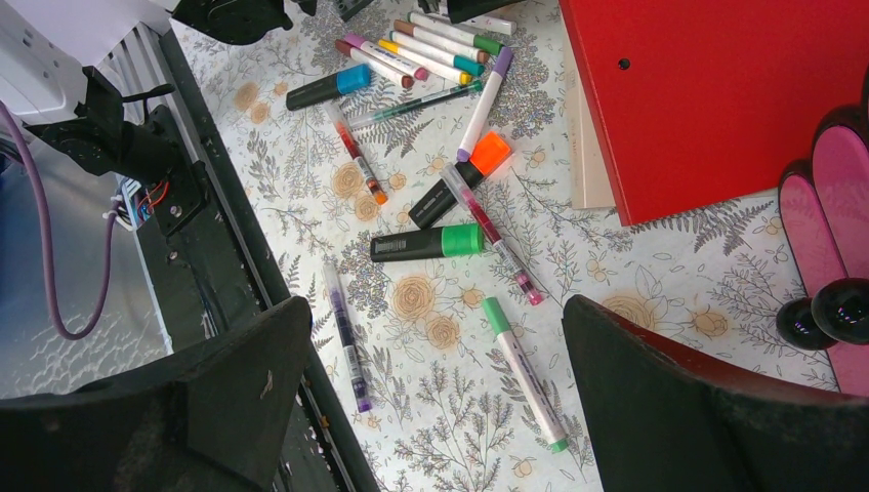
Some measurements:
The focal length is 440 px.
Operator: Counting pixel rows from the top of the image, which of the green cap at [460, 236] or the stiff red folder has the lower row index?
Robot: the stiff red folder
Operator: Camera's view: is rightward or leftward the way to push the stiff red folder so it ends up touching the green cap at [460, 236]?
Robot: leftward
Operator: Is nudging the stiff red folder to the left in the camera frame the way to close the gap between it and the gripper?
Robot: yes
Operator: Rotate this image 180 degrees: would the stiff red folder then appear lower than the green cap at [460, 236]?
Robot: yes
